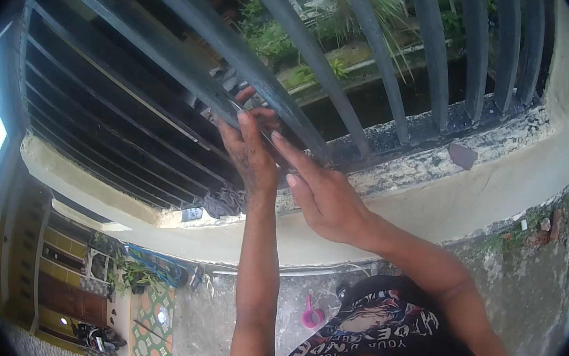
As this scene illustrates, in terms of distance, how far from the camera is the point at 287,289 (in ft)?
5.221

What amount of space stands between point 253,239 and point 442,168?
0.311 meters

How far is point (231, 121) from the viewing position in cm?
25.4

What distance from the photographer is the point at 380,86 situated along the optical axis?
4.176ft

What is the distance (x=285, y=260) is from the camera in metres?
1.294

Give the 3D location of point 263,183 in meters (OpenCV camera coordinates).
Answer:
(-0.026, 0.008, 0.267)

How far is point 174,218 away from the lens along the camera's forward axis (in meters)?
0.594

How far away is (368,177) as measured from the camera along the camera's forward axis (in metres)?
0.330

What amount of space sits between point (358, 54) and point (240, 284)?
4.435ft

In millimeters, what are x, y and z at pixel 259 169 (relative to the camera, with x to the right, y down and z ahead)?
(-29, -10, 248)

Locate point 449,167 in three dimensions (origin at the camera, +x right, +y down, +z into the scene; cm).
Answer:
(25.1, -1.3, 25.2)

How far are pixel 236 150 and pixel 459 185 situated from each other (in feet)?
1.162

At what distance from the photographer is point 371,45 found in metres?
1.038

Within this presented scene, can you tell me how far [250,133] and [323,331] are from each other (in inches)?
14.74

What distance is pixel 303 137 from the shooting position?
28.1 cm

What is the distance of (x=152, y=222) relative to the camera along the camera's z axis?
605 millimetres

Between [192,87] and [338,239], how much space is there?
0.805 feet
